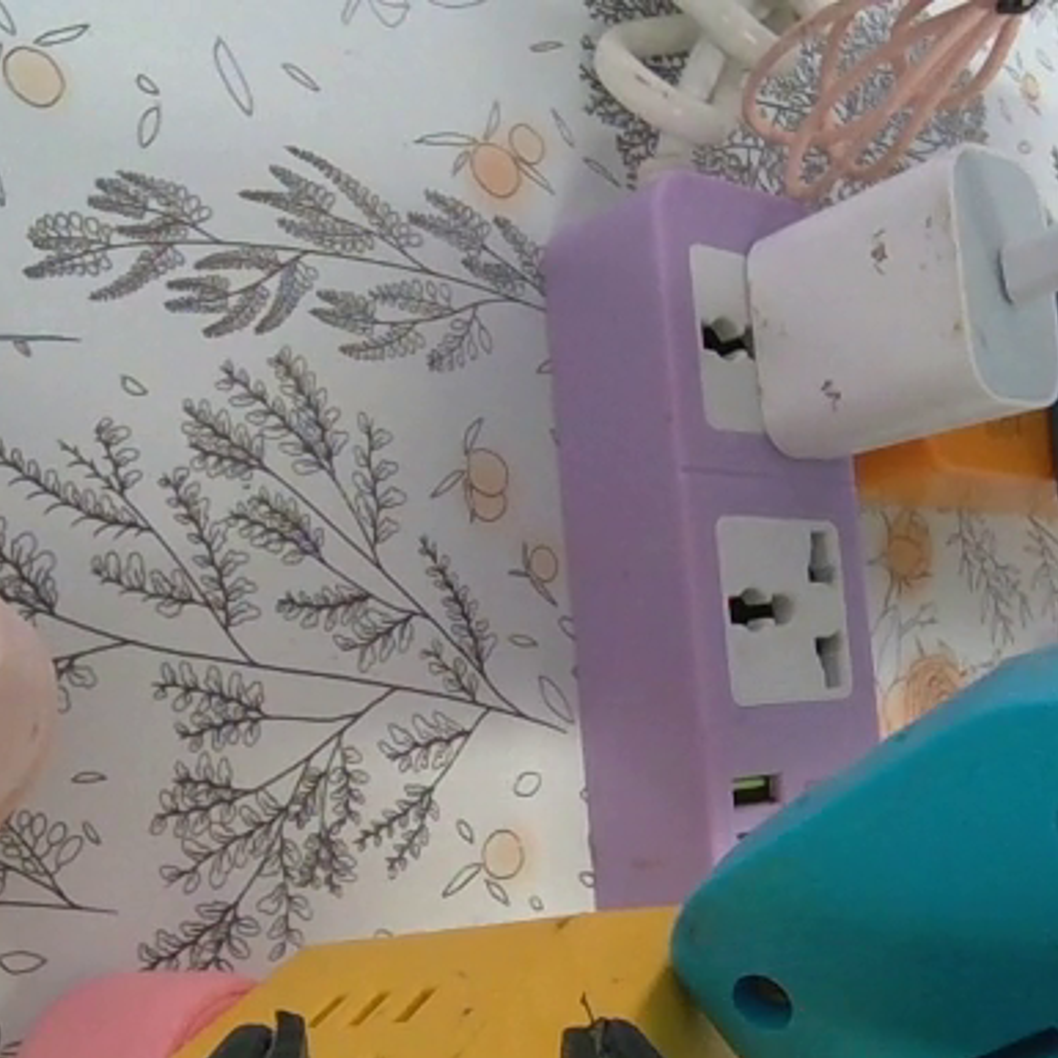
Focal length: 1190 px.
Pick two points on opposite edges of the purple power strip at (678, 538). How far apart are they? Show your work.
Real span ≈ 5.6 cm
Edges: (566, 548), (856, 523)
Apparent span = √((856 - 566)² + (548 - 523)²) = 291 px
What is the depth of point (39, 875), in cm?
17.0
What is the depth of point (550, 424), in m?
0.231
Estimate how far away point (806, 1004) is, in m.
0.109
